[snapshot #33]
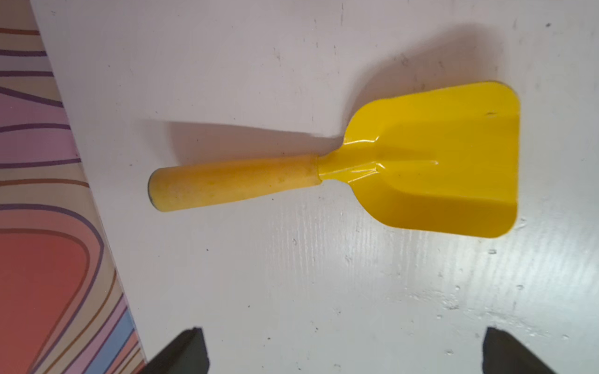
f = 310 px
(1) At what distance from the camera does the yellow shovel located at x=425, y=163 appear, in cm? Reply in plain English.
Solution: The estimated depth of the yellow shovel located at x=425, y=163 from the camera is 15.2 centimetres.
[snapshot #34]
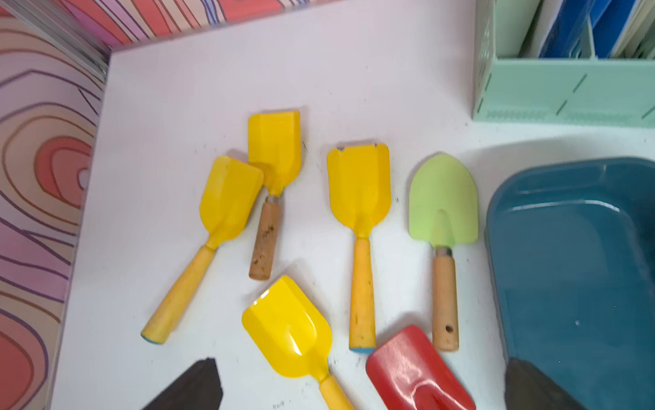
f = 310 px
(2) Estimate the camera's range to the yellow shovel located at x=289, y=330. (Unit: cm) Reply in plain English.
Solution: The distance between the lens and the yellow shovel located at x=289, y=330 is 30.8 centimetres.
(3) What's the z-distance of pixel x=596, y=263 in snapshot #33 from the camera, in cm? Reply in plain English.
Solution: Along the camera's viewing axis, pixel x=596, y=263 in snapshot #33 is 15.7 centimetres out.
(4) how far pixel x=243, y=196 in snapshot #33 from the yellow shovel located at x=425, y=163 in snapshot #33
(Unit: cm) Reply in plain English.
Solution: Between pixel x=243, y=196 in snapshot #33 and the yellow shovel located at x=425, y=163 in snapshot #33, the distance is 10.5 centimetres.
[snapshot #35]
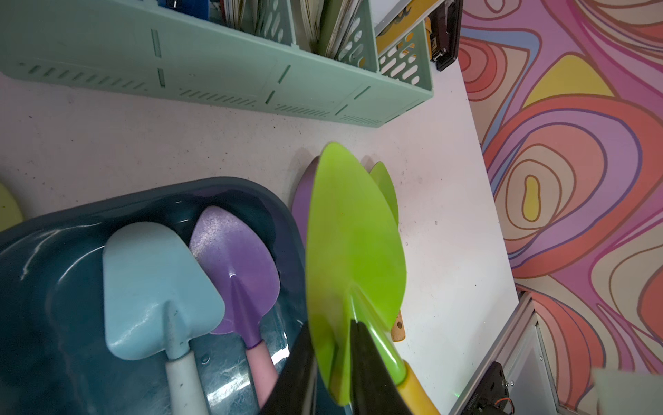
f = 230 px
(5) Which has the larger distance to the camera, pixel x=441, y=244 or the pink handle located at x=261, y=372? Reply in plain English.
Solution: As for pixel x=441, y=244 and the pink handle located at x=261, y=372, the farther away is pixel x=441, y=244.
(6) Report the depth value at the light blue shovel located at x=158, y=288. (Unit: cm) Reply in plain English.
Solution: The distance between the lens and the light blue shovel located at x=158, y=288 is 16.7 centimetres.
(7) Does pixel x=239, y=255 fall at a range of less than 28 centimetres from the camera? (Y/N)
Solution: Y
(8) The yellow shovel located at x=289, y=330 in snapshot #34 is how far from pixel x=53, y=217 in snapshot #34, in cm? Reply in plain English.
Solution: Going straight from pixel x=53, y=217 in snapshot #34 to the yellow shovel located at x=289, y=330 in snapshot #34 covers 36.6 centimetres.
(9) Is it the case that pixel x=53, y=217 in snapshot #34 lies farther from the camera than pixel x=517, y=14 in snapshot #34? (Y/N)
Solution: Y
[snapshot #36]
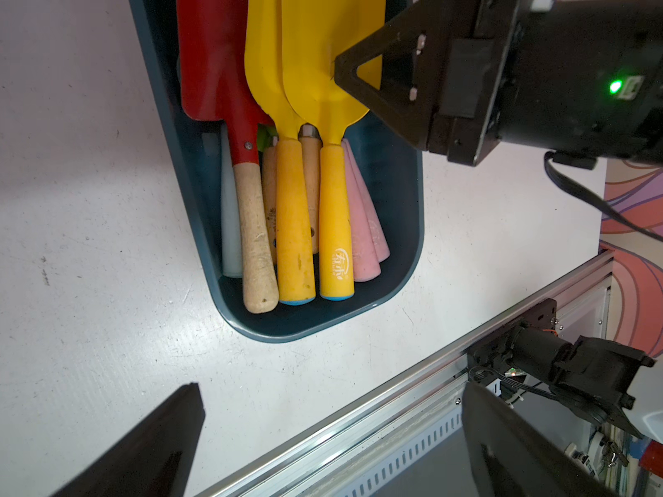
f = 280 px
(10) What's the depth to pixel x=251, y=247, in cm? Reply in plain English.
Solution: The depth of pixel x=251, y=247 is 17.8 centimetres.
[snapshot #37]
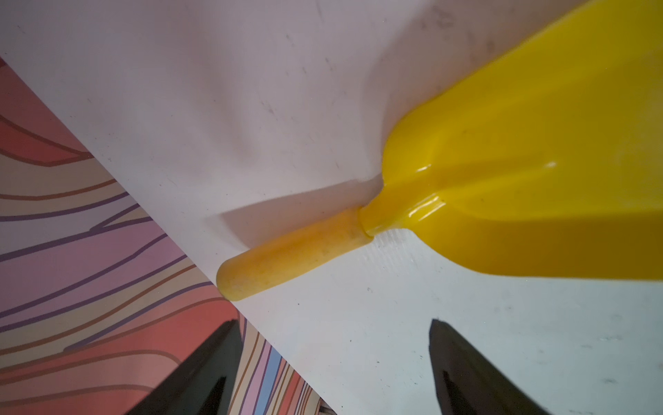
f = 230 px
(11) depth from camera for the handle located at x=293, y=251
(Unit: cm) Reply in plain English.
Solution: The handle located at x=293, y=251 is at a depth of 11.8 centimetres.
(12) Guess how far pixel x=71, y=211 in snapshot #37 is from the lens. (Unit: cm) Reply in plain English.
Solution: From where the picture was taken, pixel x=71, y=211 in snapshot #37 is about 19.7 centimetres away.
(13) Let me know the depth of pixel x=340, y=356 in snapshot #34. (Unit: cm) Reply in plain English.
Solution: The distance between the lens and pixel x=340, y=356 in snapshot #34 is 30.8 centimetres.
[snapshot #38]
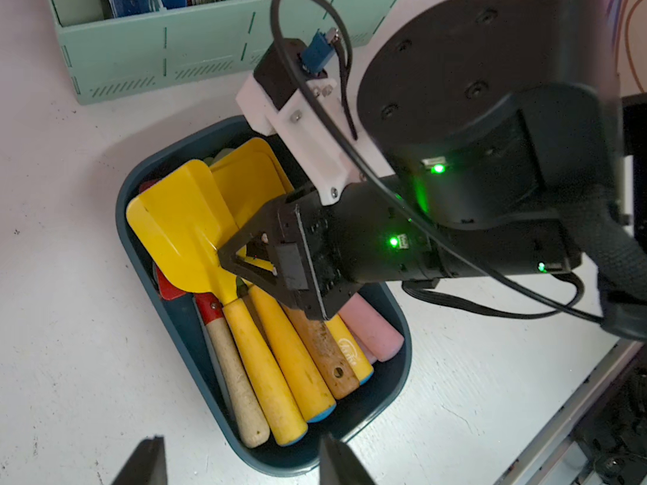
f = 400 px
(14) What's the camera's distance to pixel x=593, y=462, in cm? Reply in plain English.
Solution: The camera depth at pixel x=593, y=462 is 44.9 centimetres.
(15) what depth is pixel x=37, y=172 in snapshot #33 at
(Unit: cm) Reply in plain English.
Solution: The depth of pixel x=37, y=172 in snapshot #33 is 29.0 centimetres.
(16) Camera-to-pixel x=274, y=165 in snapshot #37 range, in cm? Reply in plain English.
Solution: As far as I can tell, pixel x=274, y=165 in snapshot #37 is 11.7 centimetres from the camera.
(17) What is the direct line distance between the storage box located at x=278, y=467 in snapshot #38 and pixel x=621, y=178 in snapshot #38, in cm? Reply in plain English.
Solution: The distance from the storage box located at x=278, y=467 in snapshot #38 to pixel x=621, y=178 in snapshot #38 is 23.8 centimetres.
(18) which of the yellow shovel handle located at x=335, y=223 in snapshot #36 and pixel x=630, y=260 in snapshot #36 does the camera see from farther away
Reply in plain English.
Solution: Of the yellow shovel handle located at x=335, y=223 in snapshot #36 and pixel x=630, y=260 in snapshot #36, the one with the larger depth is pixel x=630, y=260 in snapshot #36.
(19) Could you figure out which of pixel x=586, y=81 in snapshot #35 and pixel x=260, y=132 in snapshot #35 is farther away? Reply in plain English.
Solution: Checking pixel x=586, y=81 in snapshot #35 against pixel x=260, y=132 in snapshot #35, the farther from the camera turns out to be pixel x=586, y=81 in snapshot #35.
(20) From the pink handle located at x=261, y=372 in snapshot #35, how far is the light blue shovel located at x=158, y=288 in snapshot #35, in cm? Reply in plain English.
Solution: The direct distance between the pink handle located at x=261, y=372 in snapshot #35 and the light blue shovel located at x=158, y=288 in snapshot #35 works out to 10.5 centimetres.
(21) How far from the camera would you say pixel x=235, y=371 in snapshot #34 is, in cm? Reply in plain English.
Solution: The distance from the camera to pixel x=235, y=371 in snapshot #34 is 33.1 centimetres.
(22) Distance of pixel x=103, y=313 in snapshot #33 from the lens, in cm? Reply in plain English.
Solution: Pixel x=103, y=313 in snapshot #33 lies at roughly 36.2 centimetres from the camera.
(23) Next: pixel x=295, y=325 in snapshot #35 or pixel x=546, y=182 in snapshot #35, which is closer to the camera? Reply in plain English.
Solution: Between pixel x=295, y=325 in snapshot #35 and pixel x=546, y=182 in snapshot #35, the lens is nearest to pixel x=295, y=325 in snapshot #35.
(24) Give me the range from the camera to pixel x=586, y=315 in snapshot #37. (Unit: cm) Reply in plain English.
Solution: Pixel x=586, y=315 in snapshot #37 lies at roughly 10.5 centimetres from the camera.
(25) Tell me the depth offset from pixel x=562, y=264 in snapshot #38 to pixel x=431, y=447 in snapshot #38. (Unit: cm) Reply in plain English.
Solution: Pixel x=431, y=447 in snapshot #38 sits deeper in the scene than pixel x=562, y=264 in snapshot #38, by 20.9 centimetres.
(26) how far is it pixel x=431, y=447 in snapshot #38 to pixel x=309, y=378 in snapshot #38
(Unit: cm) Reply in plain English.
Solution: Measured in 3D, the distance from pixel x=431, y=447 in snapshot #38 to pixel x=309, y=378 in snapshot #38 is 16.6 centimetres.
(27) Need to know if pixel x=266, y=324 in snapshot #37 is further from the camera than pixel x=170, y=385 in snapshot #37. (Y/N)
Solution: Y
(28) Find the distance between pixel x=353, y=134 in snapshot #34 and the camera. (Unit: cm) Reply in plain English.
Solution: Looking through the camera, pixel x=353, y=134 in snapshot #34 is about 37.5 centimetres away.
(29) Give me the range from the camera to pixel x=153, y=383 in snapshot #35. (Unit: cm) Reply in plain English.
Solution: As far as I can tell, pixel x=153, y=383 in snapshot #35 is 17.3 centimetres from the camera.
